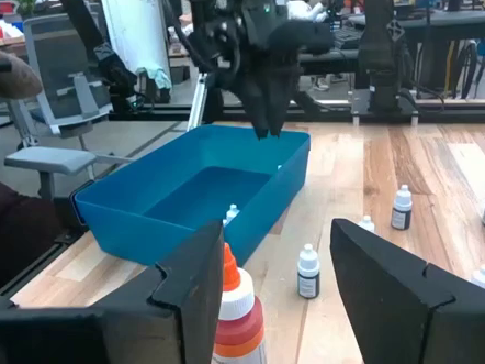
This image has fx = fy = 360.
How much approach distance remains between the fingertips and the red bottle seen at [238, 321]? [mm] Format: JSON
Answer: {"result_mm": 57}
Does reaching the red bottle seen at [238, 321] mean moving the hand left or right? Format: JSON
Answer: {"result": "left"}
